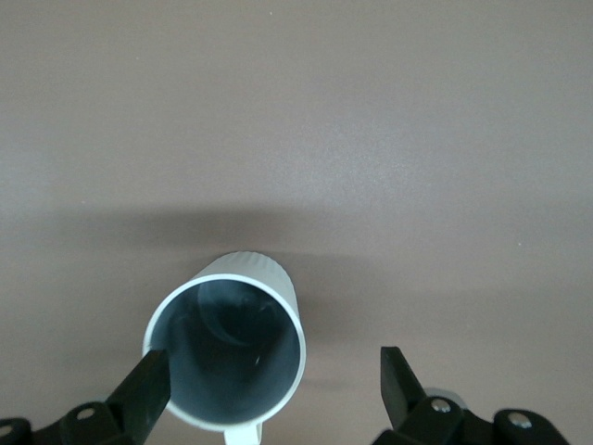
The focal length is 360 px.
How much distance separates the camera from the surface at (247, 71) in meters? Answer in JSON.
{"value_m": 0.252}
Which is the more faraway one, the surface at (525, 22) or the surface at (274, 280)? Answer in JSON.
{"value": "surface at (525, 22)"}
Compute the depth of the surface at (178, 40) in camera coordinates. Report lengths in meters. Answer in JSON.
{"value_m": 0.249}
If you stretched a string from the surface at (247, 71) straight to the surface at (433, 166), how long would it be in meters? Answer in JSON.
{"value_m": 0.149}
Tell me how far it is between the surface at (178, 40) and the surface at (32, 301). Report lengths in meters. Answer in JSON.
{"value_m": 0.215}
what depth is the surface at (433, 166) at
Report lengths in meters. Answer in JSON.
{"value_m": 0.261}
